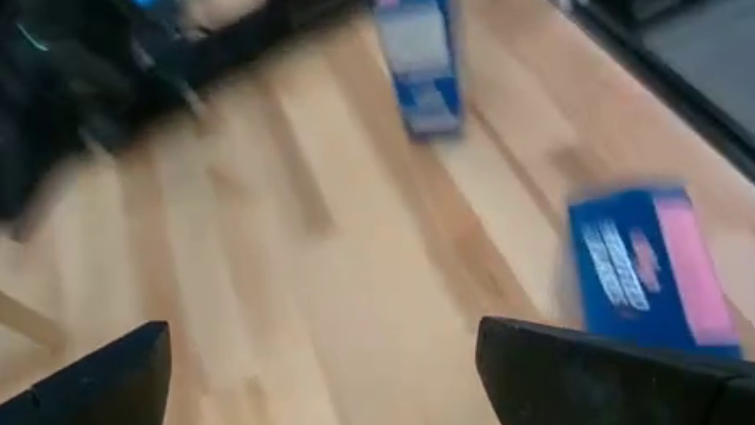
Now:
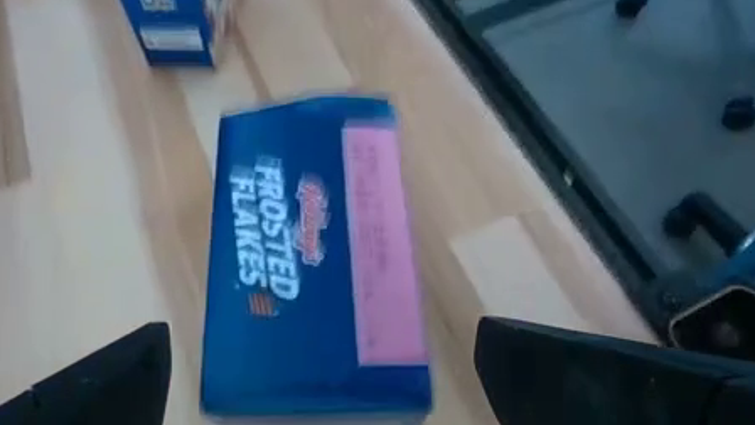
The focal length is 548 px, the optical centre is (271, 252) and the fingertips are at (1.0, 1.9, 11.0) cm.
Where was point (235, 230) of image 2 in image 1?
[597, 273]
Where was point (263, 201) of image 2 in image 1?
[614, 256]
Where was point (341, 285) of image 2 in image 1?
[674, 302]
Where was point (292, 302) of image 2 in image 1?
[646, 312]
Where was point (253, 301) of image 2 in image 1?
[621, 312]
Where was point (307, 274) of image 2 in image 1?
[653, 297]
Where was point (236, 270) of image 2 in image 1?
[605, 296]
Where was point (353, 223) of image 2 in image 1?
[675, 267]
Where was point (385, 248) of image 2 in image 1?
[698, 280]
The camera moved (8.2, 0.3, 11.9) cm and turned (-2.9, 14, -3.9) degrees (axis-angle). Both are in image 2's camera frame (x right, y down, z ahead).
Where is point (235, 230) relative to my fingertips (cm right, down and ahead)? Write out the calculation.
Match in image 1: (597, 273)
Lens distortion: small
With the camera's turn undone = (597, 273) rotated by (2.9, -14, 3.9) degrees = (435, 260)
Shift in x = 435 - 235 = 200 px
Pixels from centre = 435 - 271 = 164 px
Depth = (focal length × move right - pixels from centre × move ahead) / shift = (548 × 8.2 - 164 × 11.9) / 200 = (4493.6 - 1951.6) / 200 = 2542 / 200 = 12.7 cm
Right of the camera = (x - centre x) × depth / focal length = (235 - 271) × 12.7 / 548 = -0.8 cm
Down from the camera = (y - centre y) × depth / focal length = (230 - 252) × 12.7 / 548 = -0.5 cm
From the fingertips = (right, down, depth) - fingertips = (-0.8, -0.5, 12.7) - (1.0, 1.9, 11.0) = (-1.8, -2.4, 1.7) cm
Would the fingertips close on that exact spot? no
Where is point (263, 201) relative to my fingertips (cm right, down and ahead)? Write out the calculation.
Match in image 1: (614, 256)
Lens distortion: small
With the camera's turn undone = (614, 256) rotated by (2.9, -14, 3.9) degrees = (450, 246)
Shift in x = 450 - 263 = 187 px
Pixels from centre = 450 - 271 = 179 px
Depth = (focal length × move right - pixels from centre × move ahead) / shift = (548 × 8.2 - 179 × 11.9) / 187 = (4493.6 - 2130.1) / 187 = 2363.5 / 187 = 12.6 cm
Right of the camera = (x - centre x) × depth / focal length = (263 - 271) × 12.6 / 548 = -0.2 cm
Down from the camera = (y - centre y) × depth / focal length = (201 - 252) × 12.6 / 548 = -1.2 cm
From the fingertips = (right, down, depth) - fingertips = (-0.2, -1.2, 12.6) - (1.0, 1.9, 11.0) = (-1.2, -3.1, 1.6) cm
Would the fingertips close on that exact spot? no
